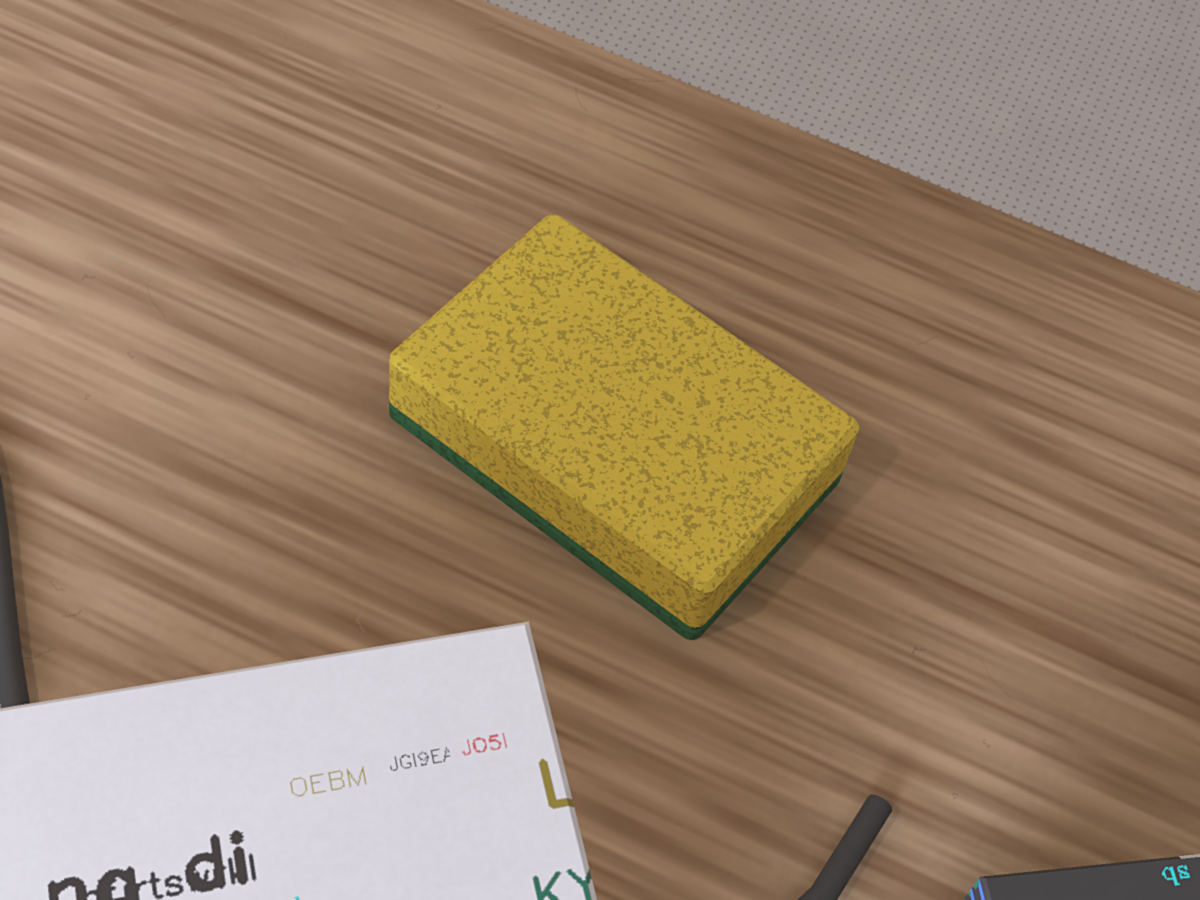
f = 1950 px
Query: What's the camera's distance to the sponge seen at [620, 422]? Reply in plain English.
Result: Close to 509 mm.
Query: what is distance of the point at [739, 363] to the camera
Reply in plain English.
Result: It's 523 mm away.
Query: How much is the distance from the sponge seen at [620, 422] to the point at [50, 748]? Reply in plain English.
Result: Straight line: 281 mm.
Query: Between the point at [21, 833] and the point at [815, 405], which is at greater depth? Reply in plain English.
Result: The point at [815, 405] is further.
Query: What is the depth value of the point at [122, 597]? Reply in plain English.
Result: It's about 498 mm away.
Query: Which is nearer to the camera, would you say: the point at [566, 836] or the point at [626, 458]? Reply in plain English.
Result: The point at [566, 836] is in front.
